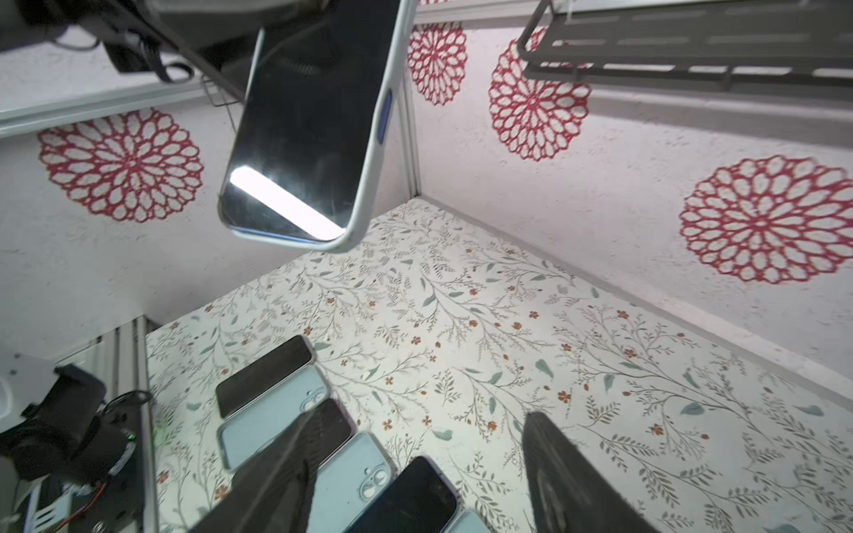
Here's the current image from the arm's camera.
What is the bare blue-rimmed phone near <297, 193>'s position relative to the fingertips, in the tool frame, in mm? left 50 millimeters; up 55 millimeters; forward 58 millimeters
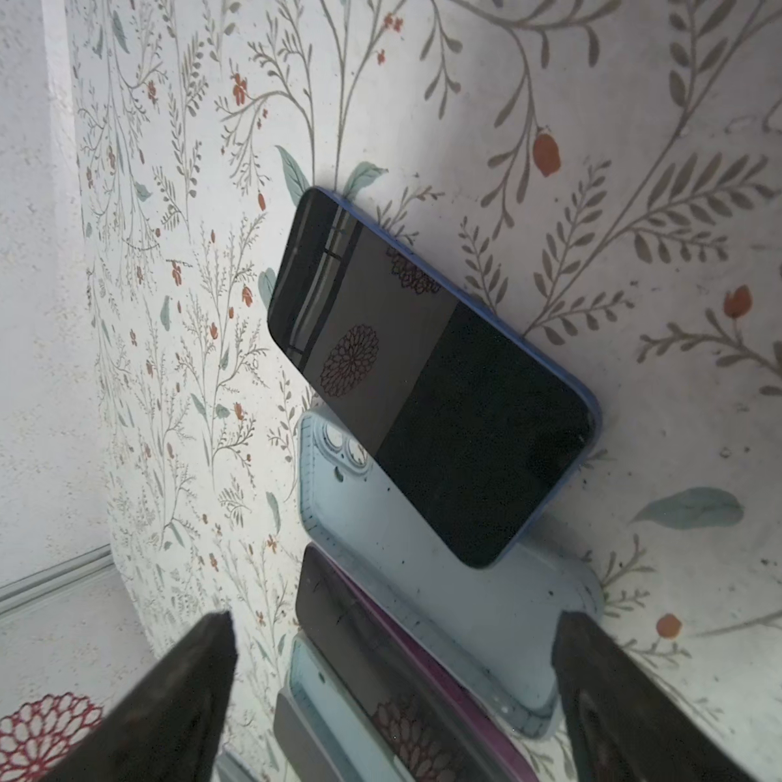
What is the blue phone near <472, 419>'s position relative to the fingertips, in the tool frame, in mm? right 28 millimeters; up 12 millimeters; forward 67 millimeters
